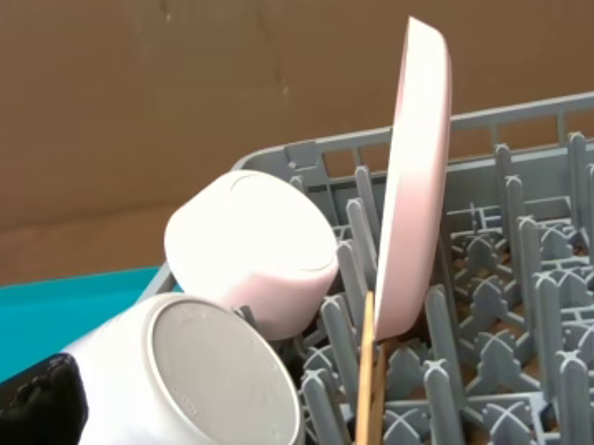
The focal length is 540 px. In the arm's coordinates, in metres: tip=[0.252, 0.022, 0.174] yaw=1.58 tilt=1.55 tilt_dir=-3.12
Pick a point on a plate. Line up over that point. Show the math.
Plate: at (418, 175)
Where the gripper would land: below the picture
Error right in the picture ≈ 0.027 m
Error up in the picture ≈ 0.142 m
Picture right, in the arm's axes = (cos(yaw), sin(yaw)) = (cos(1.58), sin(1.58)) = (-0.009, 1.000)
Picture up, in the arm's axes = (-sin(yaw), cos(yaw)) = (-1.000, -0.009)
Move = error right × picture right + error up × picture up = 0.027 × (-0.009, 1.000) + 0.142 × (-1.000, -0.009) = (-0.142, 0.026) m
Goal = tip + move = (0.252, 0.022) + (-0.142, 0.026) = (0.110, 0.048) m
Length of the move = √((-0.142)² + 0.026²) = 0.144 m
Lined up already (within 0.02 m)? 0.144 ≥ 0.02, so no
